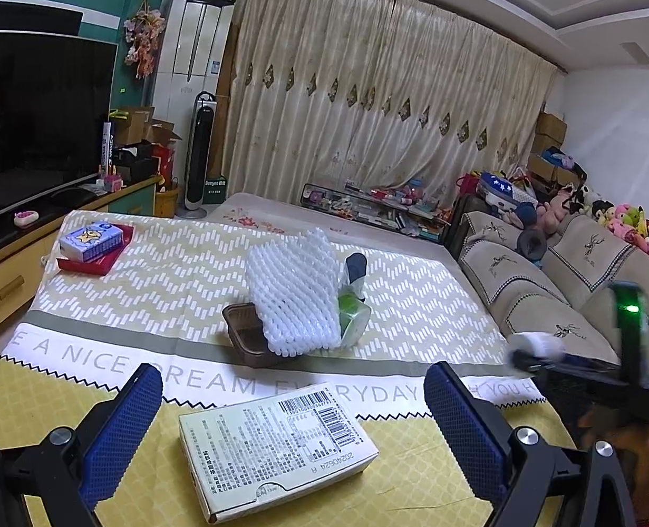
> what is distance of the green-lidded cup at pixel (352, 319) to the camera
Measure in cm.
29.6 cm
> What distance is the tube at pixel (355, 271) from the camera at (cm)?
29.8 cm
> Is the gap between the camera and the flat cardboard box at pixel (276, 443) smaller than 9 cm?
no
> Which of the red tray at pixel (100, 264) and the brown tray at pixel (247, 335) is at the greater distance from the camera?
the red tray
